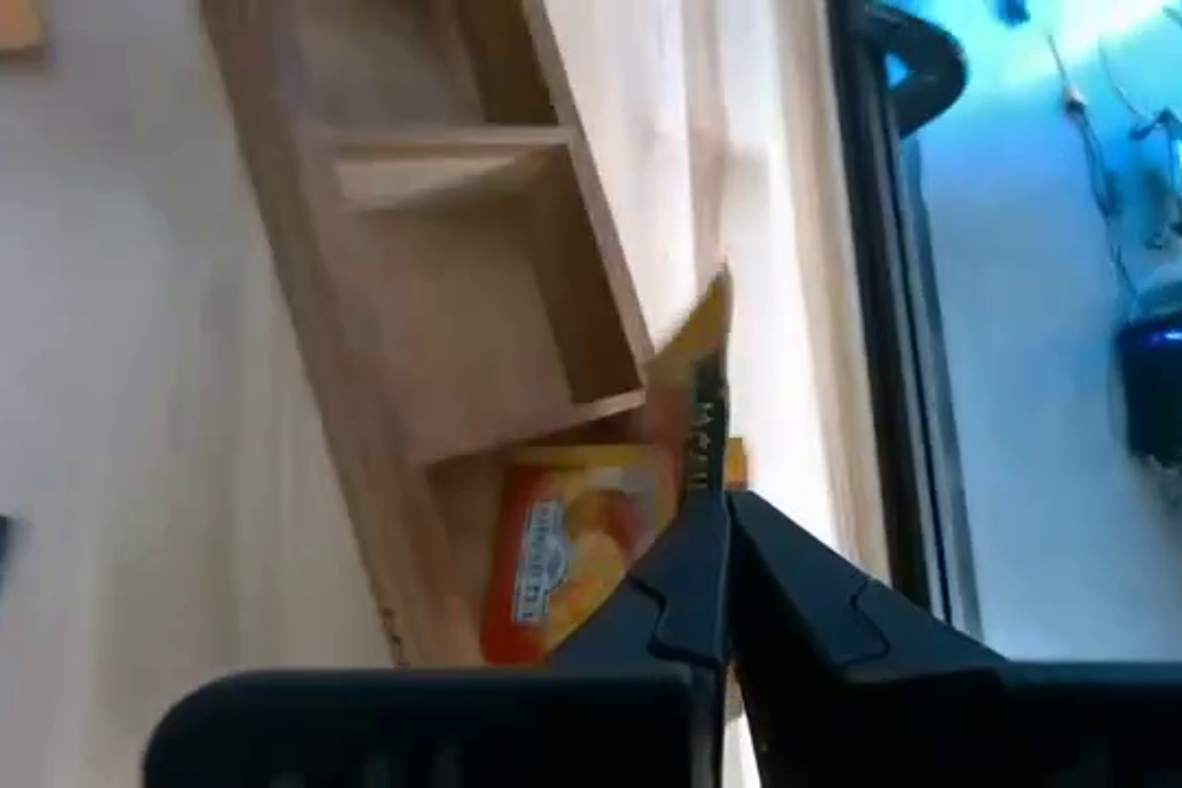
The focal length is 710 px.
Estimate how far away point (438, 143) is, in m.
0.179
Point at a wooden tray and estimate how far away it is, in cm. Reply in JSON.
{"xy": [438, 217], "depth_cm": 21.4}
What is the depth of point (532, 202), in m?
0.215
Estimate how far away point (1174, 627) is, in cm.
233.9
